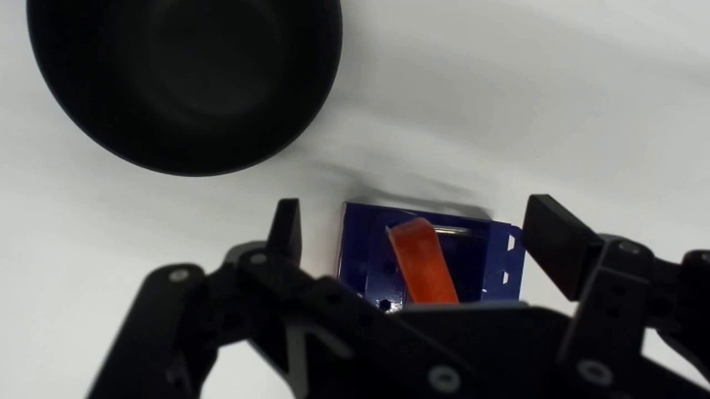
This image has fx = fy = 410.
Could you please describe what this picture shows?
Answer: The picture shows a white surface with a round black bowl at the upper left and, between the black fingers of a gripper, a dark blue box-like object with an orange-red strip on it.
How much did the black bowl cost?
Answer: The price of the black bowl cannot be determined from the photograph.
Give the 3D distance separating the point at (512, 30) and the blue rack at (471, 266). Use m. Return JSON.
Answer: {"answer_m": 0.22}
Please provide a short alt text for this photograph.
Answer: A robotic gripper is positioned over a blue object with an orange-red piece on it, near a black bowl.
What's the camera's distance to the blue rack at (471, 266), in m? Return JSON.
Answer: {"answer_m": 0.34}
